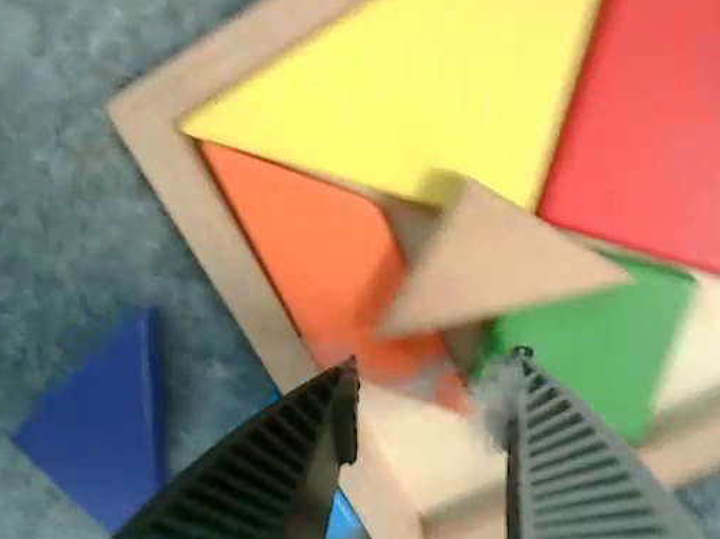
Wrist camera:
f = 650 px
Q: Which of the surface at 541,103 or the surface at 375,426 is the shorter distance from the camera?
A: The surface at 541,103.
Q: Where along the depth axis is the tan triangle at 496,263, counting from the camera, in centimeters? A rough figure will do.
A: 12 centimetres.
Q: Find the distance between the square wooden tray at 161,129 and the camera. Measure in centimeters. A rough figure will do.
A: 13 centimetres.
Q: How far does the surface at 362,513 lie from the point of view of this shot, in centimeters? A rough figure will do.
A: 14 centimetres.
Q: For this image, determine the depth of the surface at 681,364. Measure in centimeters. A rough figure will do.
A: 13 centimetres.
Q: So how far away from us is the surface at 677,208 in this picture, in centimeters? A rough figure will do.
A: 12 centimetres.
